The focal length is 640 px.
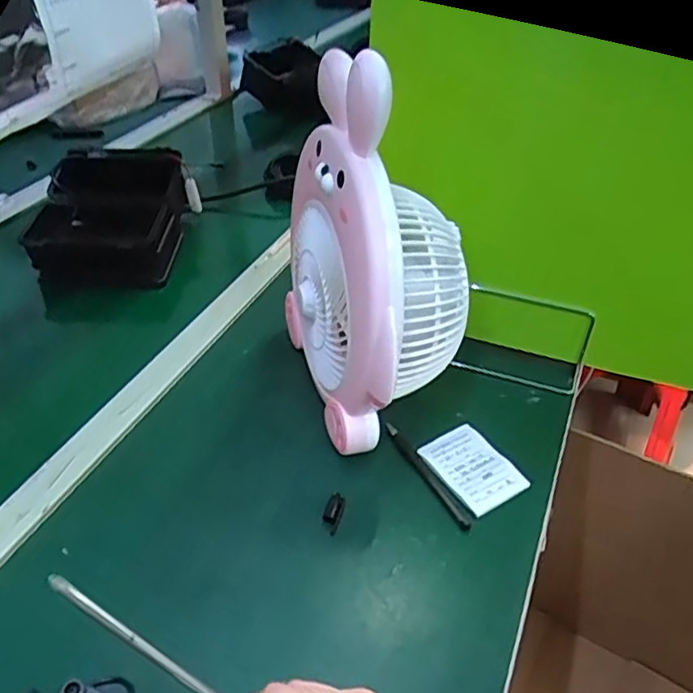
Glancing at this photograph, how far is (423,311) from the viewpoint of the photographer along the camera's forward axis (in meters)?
0.541

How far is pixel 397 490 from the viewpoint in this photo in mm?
587

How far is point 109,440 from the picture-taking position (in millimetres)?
615

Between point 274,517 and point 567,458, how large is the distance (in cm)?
55.7

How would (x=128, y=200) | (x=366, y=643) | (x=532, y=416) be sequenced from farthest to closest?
(x=128, y=200)
(x=532, y=416)
(x=366, y=643)

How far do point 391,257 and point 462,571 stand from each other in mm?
259

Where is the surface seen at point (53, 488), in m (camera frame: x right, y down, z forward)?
(-0.264, 0.127, 0.575)

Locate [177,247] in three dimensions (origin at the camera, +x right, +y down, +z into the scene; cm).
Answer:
(-23.4, -13.7, 88.5)

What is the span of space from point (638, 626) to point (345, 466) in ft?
2.518

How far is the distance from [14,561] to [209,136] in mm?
1147

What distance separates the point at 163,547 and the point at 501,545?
0.940 ft

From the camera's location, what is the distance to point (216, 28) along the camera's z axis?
52.20 inches

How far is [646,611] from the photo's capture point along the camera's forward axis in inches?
41.52

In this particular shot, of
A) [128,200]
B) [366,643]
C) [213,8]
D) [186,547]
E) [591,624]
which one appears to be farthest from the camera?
[213,8]

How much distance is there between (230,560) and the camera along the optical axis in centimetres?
53.9

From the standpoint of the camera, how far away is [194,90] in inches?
55.97

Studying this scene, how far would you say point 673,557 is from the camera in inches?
38.61

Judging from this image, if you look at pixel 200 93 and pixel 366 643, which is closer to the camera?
pixel 366 643

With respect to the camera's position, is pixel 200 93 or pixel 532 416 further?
pixel 200 93

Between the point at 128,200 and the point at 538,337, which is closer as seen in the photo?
the point at 538,337

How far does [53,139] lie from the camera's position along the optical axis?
3.732 ft

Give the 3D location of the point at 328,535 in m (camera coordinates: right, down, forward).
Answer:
(-0.016, 0.164, 0.555)

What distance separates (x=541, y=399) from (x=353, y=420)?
0.726 feet
